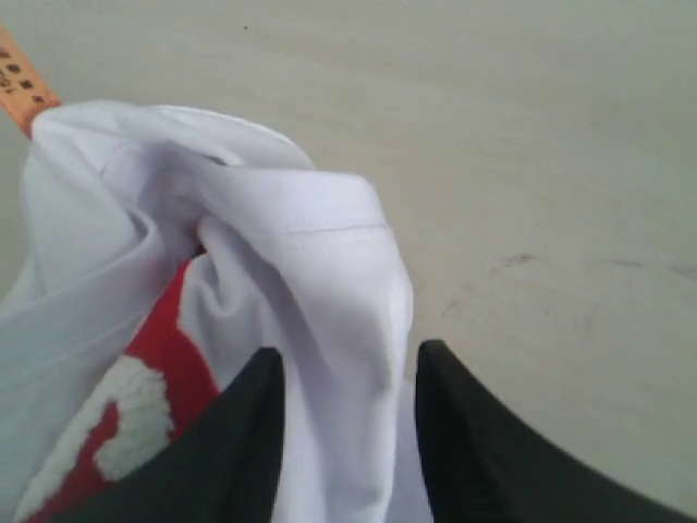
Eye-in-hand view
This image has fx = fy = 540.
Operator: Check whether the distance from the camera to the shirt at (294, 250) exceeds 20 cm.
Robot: no
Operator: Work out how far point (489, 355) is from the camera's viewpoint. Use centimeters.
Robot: around 18.3 cm
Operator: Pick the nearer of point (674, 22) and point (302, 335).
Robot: point (302, 335)
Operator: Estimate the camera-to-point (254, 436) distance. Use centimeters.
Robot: around 8.2 cm
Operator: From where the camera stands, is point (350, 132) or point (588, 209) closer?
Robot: point (588, 209)
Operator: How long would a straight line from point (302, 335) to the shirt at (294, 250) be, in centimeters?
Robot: around 2.3 cm
